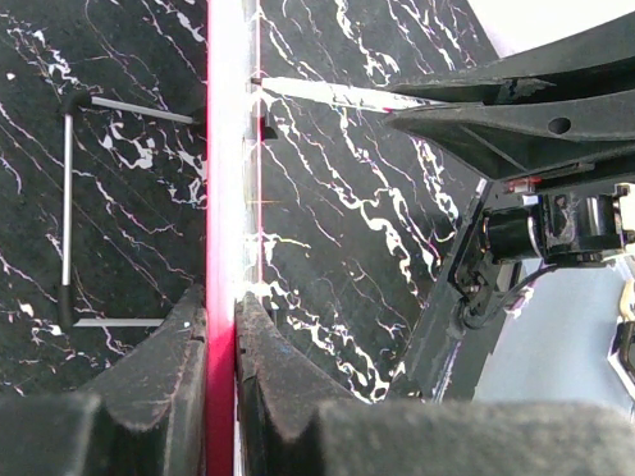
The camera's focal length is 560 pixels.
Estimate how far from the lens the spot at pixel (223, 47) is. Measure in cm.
12.7 centimeters.
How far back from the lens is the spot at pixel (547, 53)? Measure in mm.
280 millimeters.
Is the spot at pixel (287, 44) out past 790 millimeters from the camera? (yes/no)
No.
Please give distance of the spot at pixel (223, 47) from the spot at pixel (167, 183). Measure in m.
0.278 meters.
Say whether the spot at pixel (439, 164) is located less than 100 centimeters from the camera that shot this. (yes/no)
Yes.
